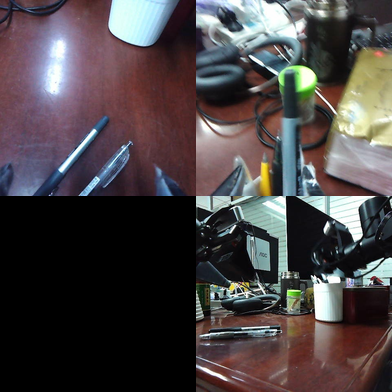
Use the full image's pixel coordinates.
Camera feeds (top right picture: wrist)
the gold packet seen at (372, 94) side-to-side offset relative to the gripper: 4 inches to the right.
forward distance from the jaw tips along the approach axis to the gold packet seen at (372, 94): 4 inches.
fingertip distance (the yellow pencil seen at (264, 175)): 1 inch.
